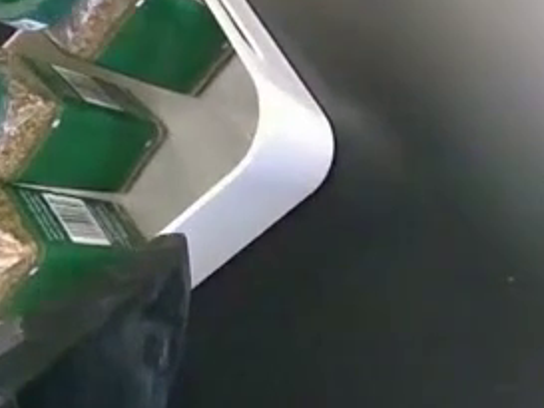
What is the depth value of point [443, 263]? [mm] 261 mm
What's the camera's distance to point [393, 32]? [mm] 278 mm
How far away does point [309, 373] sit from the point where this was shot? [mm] 286 mm
